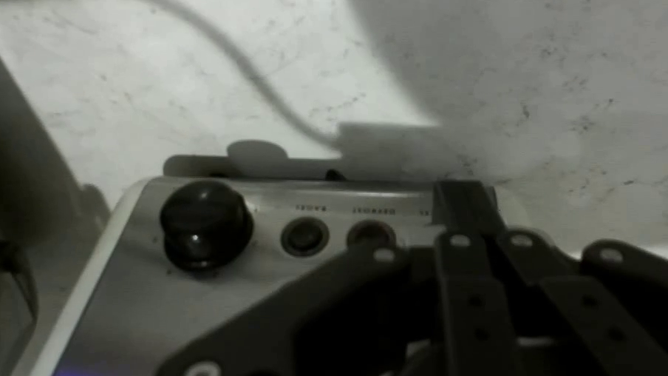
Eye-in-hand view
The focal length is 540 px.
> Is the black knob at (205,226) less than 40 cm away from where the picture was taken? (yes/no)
Yes
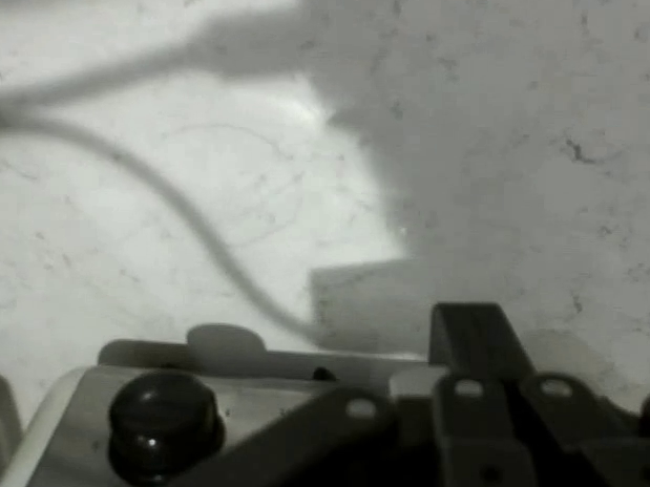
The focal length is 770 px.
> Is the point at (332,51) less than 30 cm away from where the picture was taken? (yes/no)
Yes
